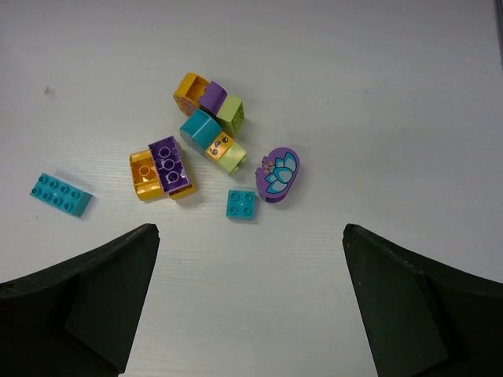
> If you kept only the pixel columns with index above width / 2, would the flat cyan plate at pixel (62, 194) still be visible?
no
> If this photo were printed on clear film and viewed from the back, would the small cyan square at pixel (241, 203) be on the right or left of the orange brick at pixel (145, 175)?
left
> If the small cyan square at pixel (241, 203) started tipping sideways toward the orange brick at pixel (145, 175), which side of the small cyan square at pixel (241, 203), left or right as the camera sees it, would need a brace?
left
